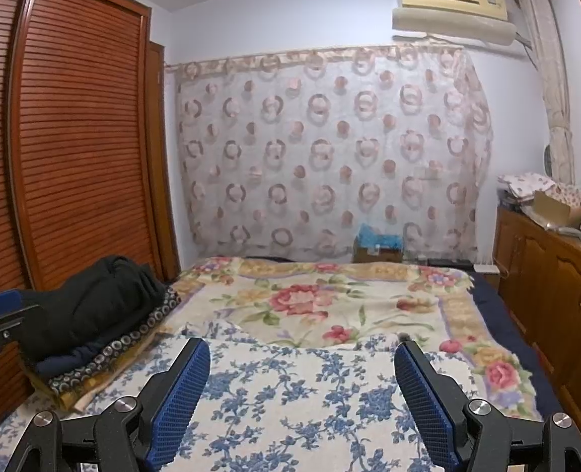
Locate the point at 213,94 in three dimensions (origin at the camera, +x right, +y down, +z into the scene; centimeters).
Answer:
(-57.3, -106.3, 210.9)

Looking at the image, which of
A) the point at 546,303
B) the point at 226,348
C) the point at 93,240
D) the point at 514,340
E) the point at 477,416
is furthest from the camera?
the point at 546,303

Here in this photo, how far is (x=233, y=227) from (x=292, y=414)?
210.0 centimetres

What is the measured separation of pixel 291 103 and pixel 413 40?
100.3 cm

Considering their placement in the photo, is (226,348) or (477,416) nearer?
(477,416)

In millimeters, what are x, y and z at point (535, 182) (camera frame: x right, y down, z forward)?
(1543, -381, 1503)

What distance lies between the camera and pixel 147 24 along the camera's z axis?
111.7 cm

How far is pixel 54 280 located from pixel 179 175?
1660mm

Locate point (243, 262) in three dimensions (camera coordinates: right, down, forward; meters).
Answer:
(-0.237, 0.131, 1.552)

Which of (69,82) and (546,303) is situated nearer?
(69,82)

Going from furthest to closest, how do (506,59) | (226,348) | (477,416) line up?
(506,59) > (226,348) > (477,416)

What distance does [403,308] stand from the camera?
1045 mm

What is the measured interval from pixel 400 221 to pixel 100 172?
1.82 metres

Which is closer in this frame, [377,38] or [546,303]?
[546,303]

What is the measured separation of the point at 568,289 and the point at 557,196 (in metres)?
0.55

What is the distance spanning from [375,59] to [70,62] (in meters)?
1.82

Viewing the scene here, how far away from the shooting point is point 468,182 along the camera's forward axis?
1.88 meters

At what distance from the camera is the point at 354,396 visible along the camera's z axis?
13.16 inches

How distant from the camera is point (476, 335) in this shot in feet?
2.71

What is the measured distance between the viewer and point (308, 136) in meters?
2.08

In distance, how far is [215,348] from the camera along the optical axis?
17.75 inches

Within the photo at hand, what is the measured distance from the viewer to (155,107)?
2018 mm

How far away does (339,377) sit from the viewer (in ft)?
1.21
